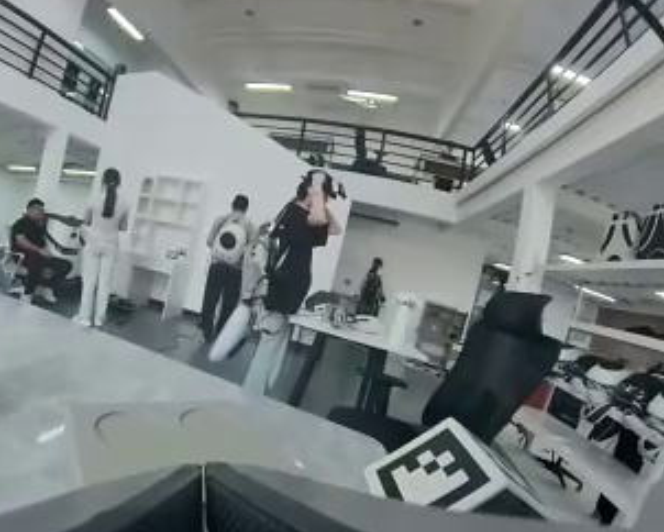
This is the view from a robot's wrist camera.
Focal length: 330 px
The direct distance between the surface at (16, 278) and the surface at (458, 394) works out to 4.0 meters.
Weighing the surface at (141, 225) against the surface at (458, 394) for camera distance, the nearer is the surface at (458, 394).
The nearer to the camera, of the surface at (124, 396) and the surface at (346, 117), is the surface at (124, 396).
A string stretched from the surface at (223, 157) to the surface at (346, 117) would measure 5.1 meters.
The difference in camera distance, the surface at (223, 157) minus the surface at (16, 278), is 1.8 meters.
